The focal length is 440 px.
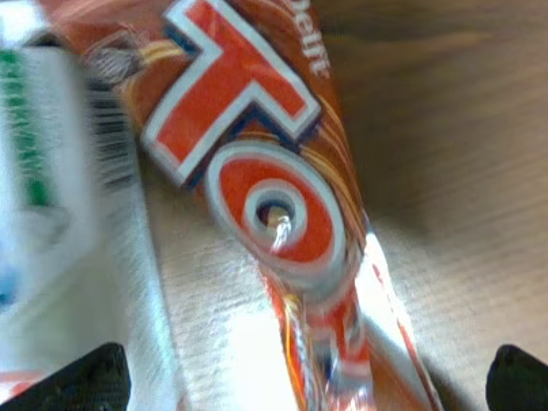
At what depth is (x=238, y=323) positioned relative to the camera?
11.7 centimetres

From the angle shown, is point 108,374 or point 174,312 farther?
point 174,312

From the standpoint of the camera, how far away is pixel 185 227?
0.111 meters

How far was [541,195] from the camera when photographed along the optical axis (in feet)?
0.353

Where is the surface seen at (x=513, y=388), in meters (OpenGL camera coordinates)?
(0.046, -0.035, -0.081)

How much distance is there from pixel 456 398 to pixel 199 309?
7.7 centimetres

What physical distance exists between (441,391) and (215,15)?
0.366 feet

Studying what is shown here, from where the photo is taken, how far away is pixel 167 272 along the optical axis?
0.373 ft

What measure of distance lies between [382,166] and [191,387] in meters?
0.078

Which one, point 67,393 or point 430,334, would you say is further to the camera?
point 430,334

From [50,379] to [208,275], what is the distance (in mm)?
45

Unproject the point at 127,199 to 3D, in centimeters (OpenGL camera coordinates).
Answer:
(-3.4, 0.1, -10.7)

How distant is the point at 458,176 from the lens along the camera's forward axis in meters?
0.107

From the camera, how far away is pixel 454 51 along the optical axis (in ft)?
0.330

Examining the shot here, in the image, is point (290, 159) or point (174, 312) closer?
point (290, 159)

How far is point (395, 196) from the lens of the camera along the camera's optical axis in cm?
10.8

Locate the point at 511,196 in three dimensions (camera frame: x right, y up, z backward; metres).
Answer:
(0.060, 0.002, -0.108)

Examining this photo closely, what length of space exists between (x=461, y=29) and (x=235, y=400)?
112 mm

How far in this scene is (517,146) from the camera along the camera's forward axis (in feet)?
0.345

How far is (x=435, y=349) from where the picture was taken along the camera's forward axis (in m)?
0.118

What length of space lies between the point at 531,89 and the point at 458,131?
0.78 inches
